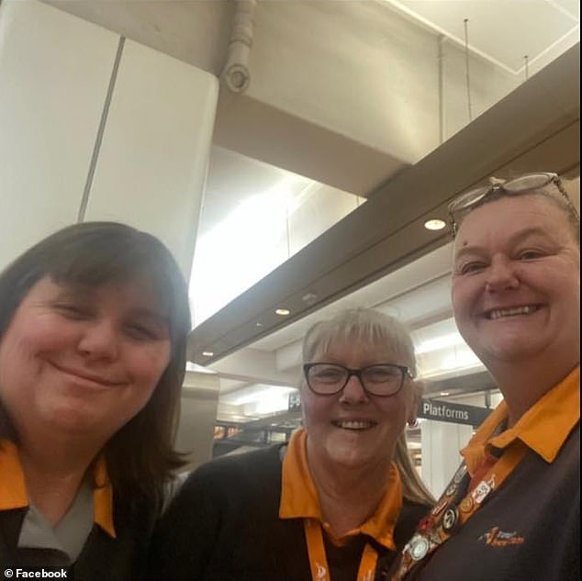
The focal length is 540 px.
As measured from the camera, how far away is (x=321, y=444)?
864mm

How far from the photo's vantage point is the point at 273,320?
2.65 meters

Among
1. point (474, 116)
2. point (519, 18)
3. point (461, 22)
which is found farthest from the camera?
point (474, 116)

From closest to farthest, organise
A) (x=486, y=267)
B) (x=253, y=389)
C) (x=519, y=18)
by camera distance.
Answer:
(x=486, y=267)
(x=519, y=18)
(x=253, y=389)

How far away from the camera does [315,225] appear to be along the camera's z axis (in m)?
2.34

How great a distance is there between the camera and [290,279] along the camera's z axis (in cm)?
228

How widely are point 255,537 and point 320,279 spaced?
4.60 ft

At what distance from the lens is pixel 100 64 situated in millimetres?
1288

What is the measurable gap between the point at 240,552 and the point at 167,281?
0.43 m

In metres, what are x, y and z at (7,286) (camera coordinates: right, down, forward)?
(-0.33, 0.00, 0.62)

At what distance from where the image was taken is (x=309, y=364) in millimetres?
889

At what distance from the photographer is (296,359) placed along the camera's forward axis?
3.66 ft

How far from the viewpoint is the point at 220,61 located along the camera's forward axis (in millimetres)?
1468

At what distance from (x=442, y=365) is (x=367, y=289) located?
0.72 m

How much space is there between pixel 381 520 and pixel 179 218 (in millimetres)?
808

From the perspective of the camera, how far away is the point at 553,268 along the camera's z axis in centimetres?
25

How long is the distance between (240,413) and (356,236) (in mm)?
977

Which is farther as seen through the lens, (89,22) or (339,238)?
(339,238)

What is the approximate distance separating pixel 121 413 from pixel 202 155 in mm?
888

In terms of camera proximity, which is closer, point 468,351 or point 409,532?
point 468,351

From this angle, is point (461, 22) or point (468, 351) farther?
point (461, 22)

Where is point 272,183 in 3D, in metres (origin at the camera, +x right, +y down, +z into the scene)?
(-0.08, -0.46, 2.29)

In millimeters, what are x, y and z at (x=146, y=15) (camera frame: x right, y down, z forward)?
(-375, -714, 1400)
